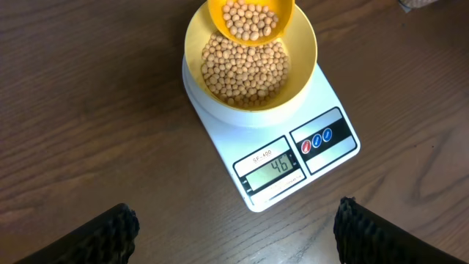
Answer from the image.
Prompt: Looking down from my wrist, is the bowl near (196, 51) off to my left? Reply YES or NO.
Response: YES

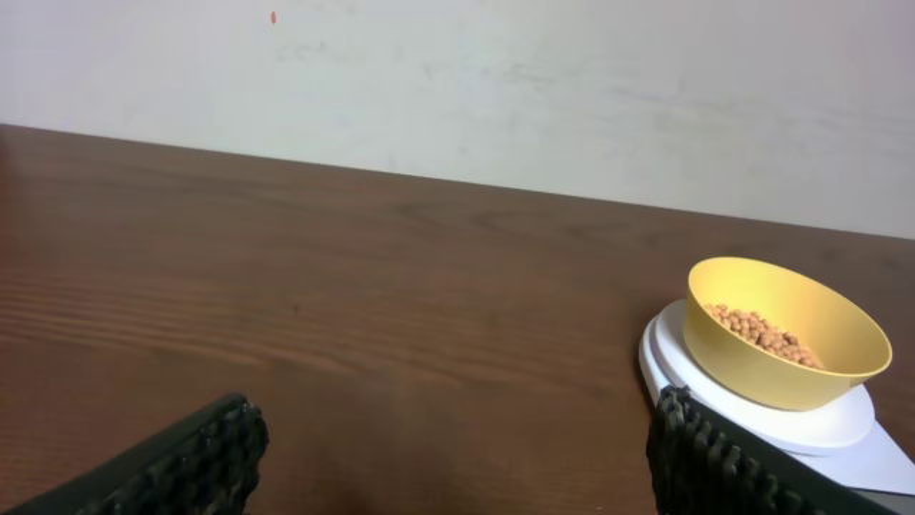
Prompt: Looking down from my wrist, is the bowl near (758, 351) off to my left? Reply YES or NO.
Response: NO

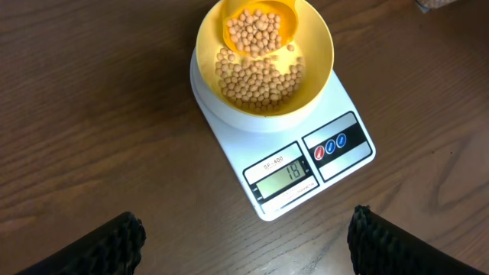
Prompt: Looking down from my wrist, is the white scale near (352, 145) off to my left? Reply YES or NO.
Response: NO

